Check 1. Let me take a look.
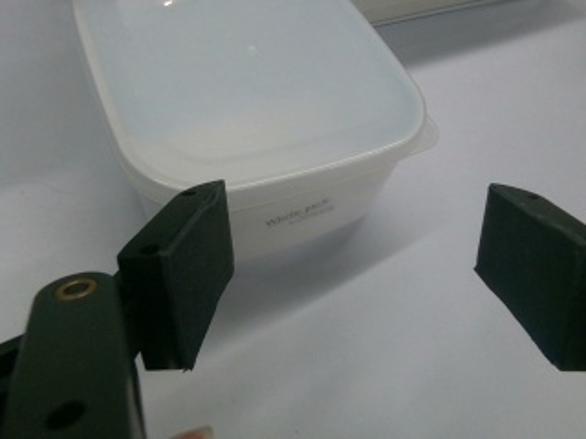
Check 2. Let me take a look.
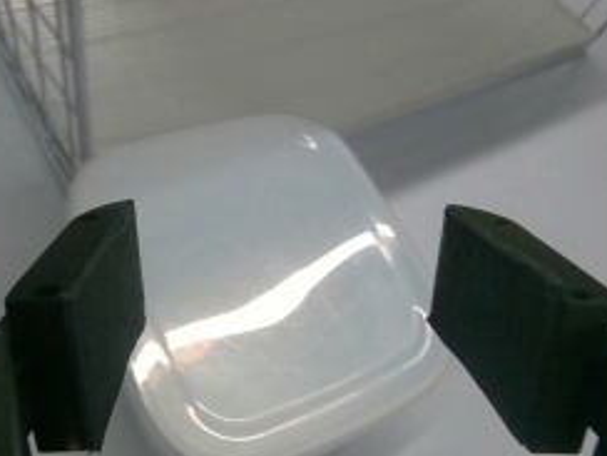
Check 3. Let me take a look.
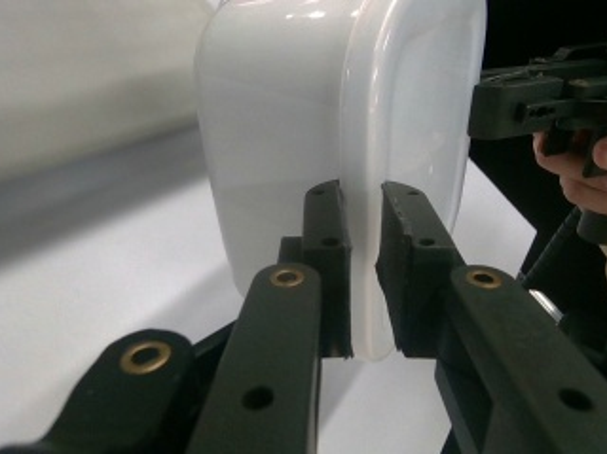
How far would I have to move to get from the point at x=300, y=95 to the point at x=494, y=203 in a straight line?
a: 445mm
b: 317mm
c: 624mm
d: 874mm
a: 445mm
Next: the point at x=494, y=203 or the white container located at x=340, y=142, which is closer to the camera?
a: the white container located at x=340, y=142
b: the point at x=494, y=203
a: the white container located at x=340, y=142
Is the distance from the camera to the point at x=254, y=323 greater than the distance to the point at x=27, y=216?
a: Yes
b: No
b: No
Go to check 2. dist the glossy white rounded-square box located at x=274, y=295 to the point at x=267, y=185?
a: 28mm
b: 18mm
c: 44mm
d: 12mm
c: 44mm
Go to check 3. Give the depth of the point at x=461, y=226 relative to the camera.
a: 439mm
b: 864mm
a: 439mm
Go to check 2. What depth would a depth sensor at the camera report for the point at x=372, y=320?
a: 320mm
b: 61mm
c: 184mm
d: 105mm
c: 184mm
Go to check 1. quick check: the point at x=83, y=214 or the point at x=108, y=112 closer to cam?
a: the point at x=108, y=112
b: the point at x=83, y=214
a: the point at x=108, y=112
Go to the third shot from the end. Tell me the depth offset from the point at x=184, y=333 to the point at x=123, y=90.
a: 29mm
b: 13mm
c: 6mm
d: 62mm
d: 62mm
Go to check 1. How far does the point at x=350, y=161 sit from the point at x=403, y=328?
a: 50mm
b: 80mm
b: 80mm
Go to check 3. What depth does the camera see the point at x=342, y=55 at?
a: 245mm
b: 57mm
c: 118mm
c: 118mm
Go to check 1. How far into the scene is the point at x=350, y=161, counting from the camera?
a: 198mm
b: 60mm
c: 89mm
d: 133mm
d: 133mm
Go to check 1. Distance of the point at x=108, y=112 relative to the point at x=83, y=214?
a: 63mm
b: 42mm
a: 63mm
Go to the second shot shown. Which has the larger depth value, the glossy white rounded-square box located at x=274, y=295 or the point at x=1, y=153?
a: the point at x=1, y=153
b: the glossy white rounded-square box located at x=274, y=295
a: the point at x=1, y=153
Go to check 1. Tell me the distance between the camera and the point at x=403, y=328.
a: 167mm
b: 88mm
a: 167mm
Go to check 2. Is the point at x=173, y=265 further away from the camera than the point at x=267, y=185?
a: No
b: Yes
a: No
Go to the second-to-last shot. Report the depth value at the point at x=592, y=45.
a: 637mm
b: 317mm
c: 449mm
c: 449mm
